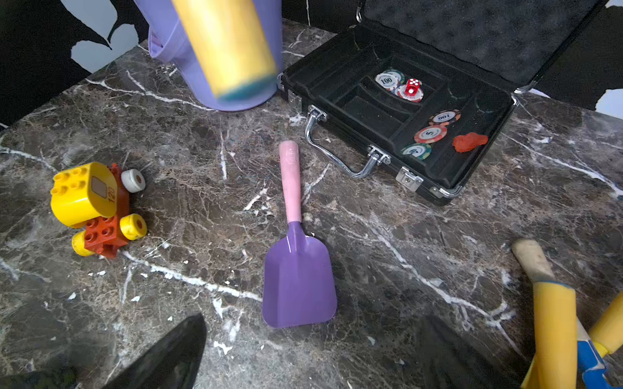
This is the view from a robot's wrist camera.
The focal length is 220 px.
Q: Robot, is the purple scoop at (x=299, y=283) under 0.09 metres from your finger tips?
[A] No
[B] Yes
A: [A]
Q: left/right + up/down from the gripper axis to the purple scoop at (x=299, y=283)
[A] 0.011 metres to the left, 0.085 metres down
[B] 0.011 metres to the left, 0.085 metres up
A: [A]
